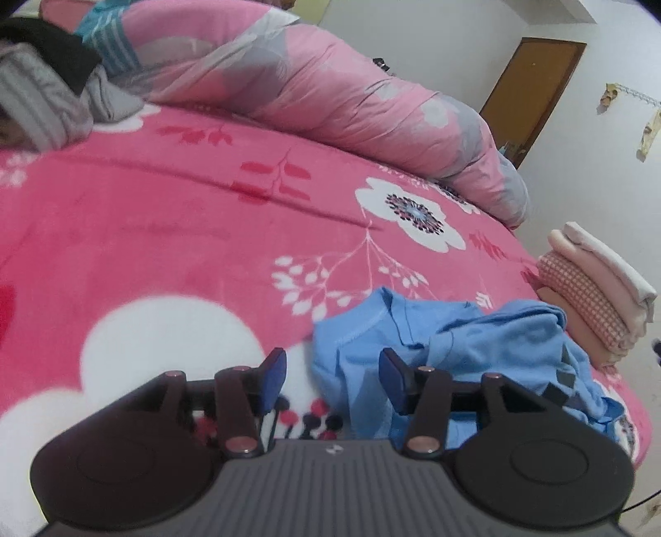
**Please tell me the depth of the spot at (359, 361) as seen from the camera. Answer in meters. Leave out the unit.**
0.174

**Please tell me the depth of the spot at (345, 416) as seen from the camera. Answer in meters. Leave out the unit.**
0.160

**Please tell me the depth of the spot at (323, 413) as seen from the camera. Answer in meters. Leave out the unit.**
0.162

**Please tell me the depth of the spot at (461, 217) as seen from the camera. Answer in meters. Leave out the unit.**
0.708

**Please tell me the depth of the spot at (313, 35) as seen from the camera. Answer in meters. Leave out the unit.**
0.515

**Please tell me the depth of the spot at (155, 343) as seen from the camera. Answer in meters. Leave out the unit.**
0.146

